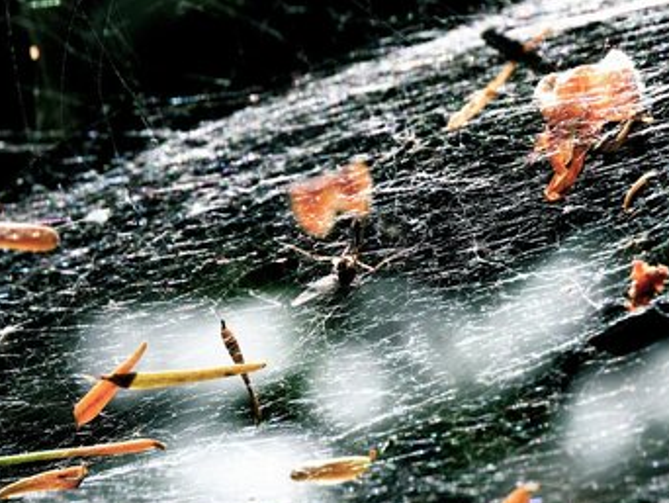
the red leaf fragment at pixel x=583, y=112 camera depth (inches) = 3.3
the yellow pine needle at pixel x=45, y=455 depth (inches) = 2.7
the spot at pixel x=368, y=321 camera depth (inches) = 2.9
the spot at pixel x=167, y=492 depth (from camera) (inches) = 2.6
depth of the spot at pixel x=546, y=390 (inches) = 2.5
viewer distance to the spot at pixel x=255, y=476 (inches) = 2.6
